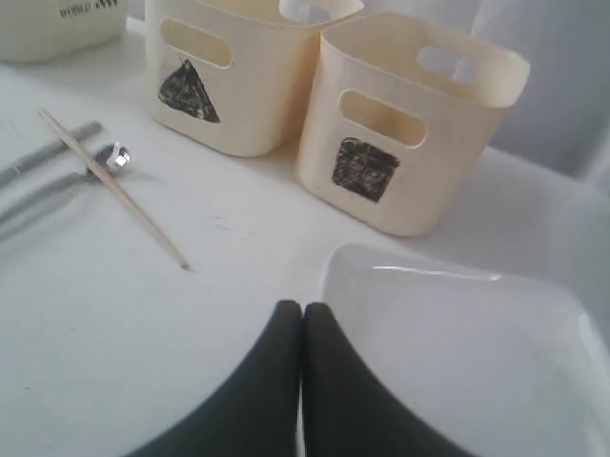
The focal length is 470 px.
The approach-axis offset between the TCP and the spoon at pixel (115, 157) is 31.6 cm.
Centering the tool tip on the spoon at pixel (115, 157) calls for a sideways translation of 16.5 cm to the left.
